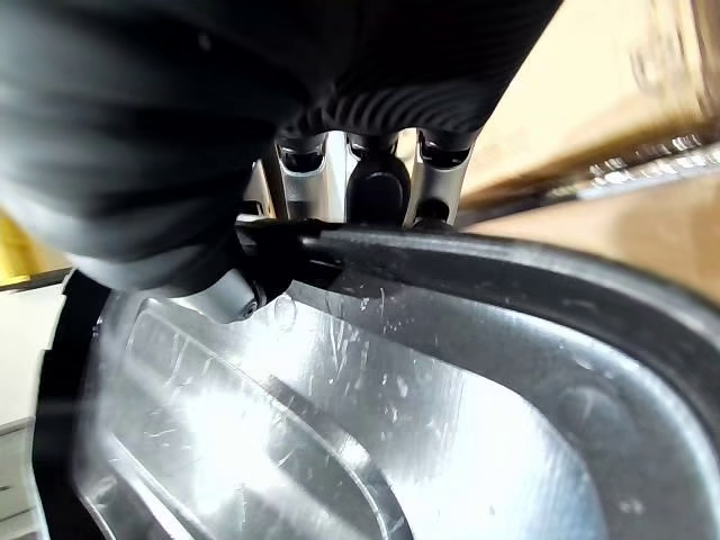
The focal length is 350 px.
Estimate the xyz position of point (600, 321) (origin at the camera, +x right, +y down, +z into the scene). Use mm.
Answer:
(53, 7, 73)

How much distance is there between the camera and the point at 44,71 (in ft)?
0.132

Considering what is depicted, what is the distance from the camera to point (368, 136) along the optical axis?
0.115 m

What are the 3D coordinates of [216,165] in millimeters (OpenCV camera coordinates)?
(-20, -20, 57)

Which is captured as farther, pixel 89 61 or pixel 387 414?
pixel 387 414

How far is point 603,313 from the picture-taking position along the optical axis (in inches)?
2.83

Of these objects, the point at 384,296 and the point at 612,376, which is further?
the point at 384,296

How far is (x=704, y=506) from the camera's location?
0.064 metres

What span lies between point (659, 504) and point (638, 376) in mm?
25

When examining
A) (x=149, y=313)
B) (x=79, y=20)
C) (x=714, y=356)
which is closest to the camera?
(x=79, y=20)

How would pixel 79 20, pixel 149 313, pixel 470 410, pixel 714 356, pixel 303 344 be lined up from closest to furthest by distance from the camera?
pixel 79 20
pixel 714 356
pixel 470 410
pixel 303 344
pixel 149 313

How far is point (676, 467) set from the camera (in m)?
0.067

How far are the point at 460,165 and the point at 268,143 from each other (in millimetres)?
79

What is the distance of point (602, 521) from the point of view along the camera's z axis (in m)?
0.074

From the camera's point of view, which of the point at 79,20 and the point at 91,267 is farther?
the point at 91,267

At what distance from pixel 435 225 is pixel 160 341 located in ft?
0.458

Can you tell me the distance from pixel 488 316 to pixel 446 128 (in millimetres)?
49

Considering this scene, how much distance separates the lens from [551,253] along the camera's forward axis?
0.236ft

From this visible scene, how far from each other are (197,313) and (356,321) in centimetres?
8.3

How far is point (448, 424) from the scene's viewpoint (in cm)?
9.3

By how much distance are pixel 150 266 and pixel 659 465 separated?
111 mm

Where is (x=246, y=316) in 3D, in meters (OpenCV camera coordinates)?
(-0.029, 0.009, 0.108)

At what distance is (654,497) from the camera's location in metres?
0.069
